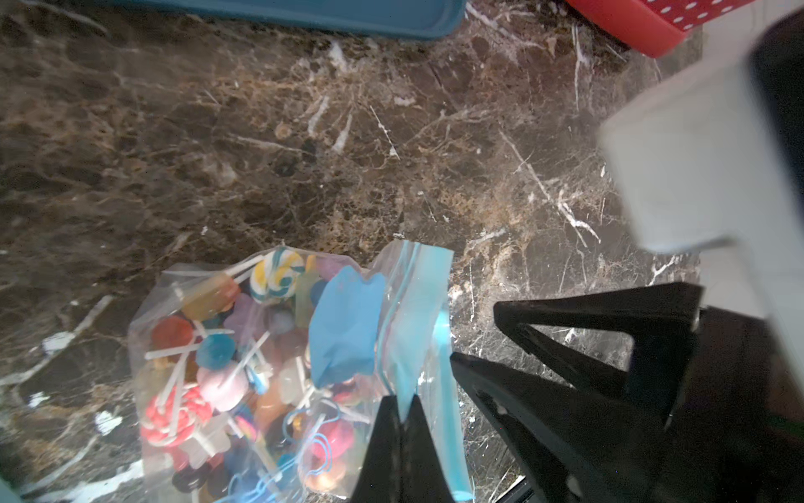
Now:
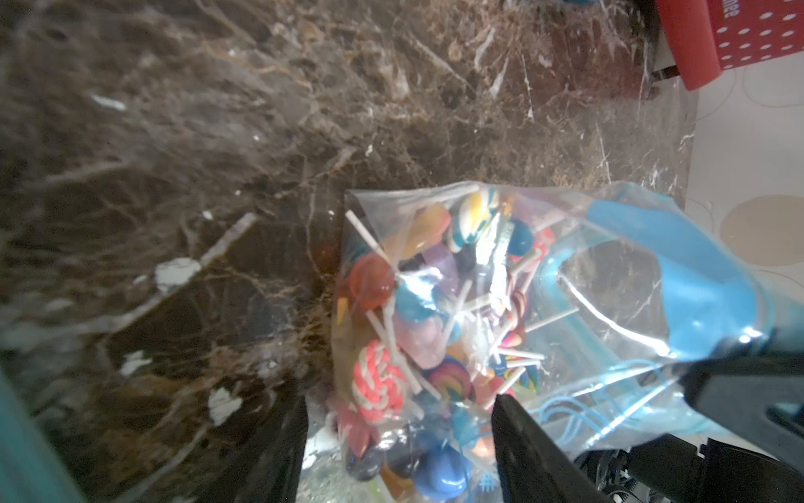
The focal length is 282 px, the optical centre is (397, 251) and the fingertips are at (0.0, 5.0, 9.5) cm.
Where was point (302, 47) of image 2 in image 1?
[129, 177]
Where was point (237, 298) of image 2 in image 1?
[106, 351]
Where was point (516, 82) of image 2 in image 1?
[366, 131]
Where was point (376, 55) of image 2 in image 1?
[198, 161]
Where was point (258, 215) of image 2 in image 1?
[113, 295]
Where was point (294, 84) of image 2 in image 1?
[127, 203]
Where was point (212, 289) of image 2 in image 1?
[85, 349]
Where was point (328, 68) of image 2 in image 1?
[154, 184]
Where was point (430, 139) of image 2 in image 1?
[268, 206]
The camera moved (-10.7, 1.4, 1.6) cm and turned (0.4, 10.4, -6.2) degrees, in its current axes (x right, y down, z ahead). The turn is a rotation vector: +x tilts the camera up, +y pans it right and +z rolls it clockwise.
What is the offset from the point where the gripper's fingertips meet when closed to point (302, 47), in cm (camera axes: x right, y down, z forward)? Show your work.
Same point in image 1: (129, 177)
Lens distortion: small
Without the rotation = (129, 177) rotated by (-0.4, -10.4, 6.2) degrees = (24, 125)
Shift in x = 24 - 302 = -278 px
Pixels from centre = 24 - 397 = -373 px
Depth = (focal length × move right - pixels from centre × move ahead) / shift = (282 × (-10.7) - (-373) × 1.6) / (-278) = (-3017.4 - (-596.8)) / (-278) = -2420.6 / (-278) = 8.7 cm
Right of the camera ≈ -3.0 cm
Down from the camera ≈ -5.9 cm
From the fingertips = (right, down, depth) - fingertips = (-3.0, -5.9, 8.7) - (0.0, 5.0, 9.5) = (-3.0, -10.9, -0.8) cm
Would closing now pinch that exact spot? no
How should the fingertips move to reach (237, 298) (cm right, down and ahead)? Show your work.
Same point in image 1: (106, 351)
Lens distortion: small
Without the rotation = (106, 351) rotated by (-0.4, -10.4, 6.2) degrees = (-40, 336)
Shift in x = -40 - 237 = -277 px
Pixels from centre = -40 - 397 = -437 px
Depth = (focal length × move right - pixels from centre × move ahead) / shift = (282 × (-10.7) - (-437) × 1.6) / (-277) = (-3017.4 - (-699.2)) / (-277) = -2318.2 / (-277) = 8.4 cm
Right of the camera = (x - centre x) × depth / focal length = (237 - 397) × 8.4 / 282 = -4.8 cm
Down from the camera = (y - centre y) × depth / focal length = (298 - 251) × 8.4 / 282 = 1.4 cm
From the fingertips = (right, down, depth) - fingertips = (-4.8, 1.4, 8.4) - (0.0, 5.0, 9.5) = (-4.8, -3.6, -1.1) cm
Would closing now pinch that exact spot? no
